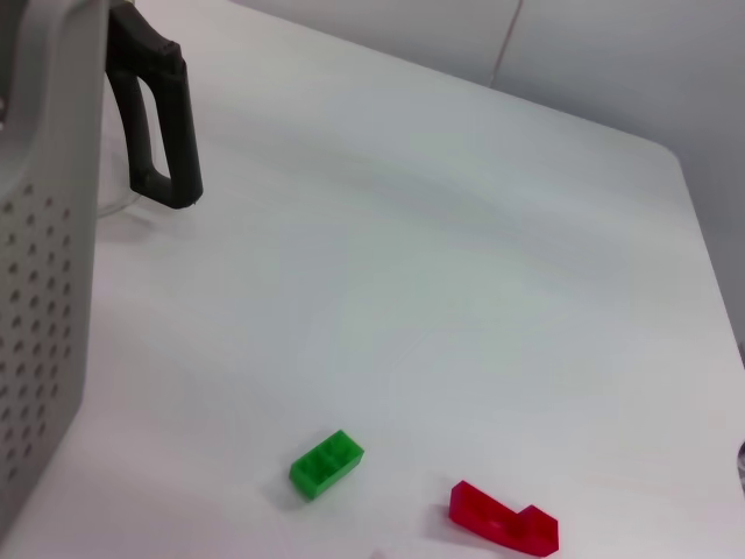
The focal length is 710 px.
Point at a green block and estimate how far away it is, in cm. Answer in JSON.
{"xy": [327, 462], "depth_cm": 31.5}
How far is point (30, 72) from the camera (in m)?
0.176
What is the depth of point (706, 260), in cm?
56.4
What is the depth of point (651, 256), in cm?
54.4
